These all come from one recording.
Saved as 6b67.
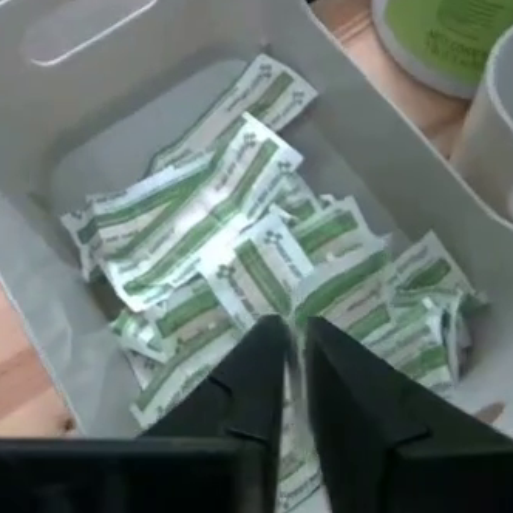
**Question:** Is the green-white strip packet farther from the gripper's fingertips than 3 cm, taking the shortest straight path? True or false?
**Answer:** true

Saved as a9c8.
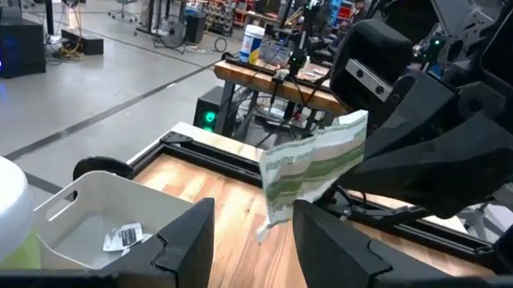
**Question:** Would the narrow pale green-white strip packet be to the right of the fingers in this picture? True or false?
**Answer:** true

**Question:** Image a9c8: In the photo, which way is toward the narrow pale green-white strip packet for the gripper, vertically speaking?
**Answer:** up

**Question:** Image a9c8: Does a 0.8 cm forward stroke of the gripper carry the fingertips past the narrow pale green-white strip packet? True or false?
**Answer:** false

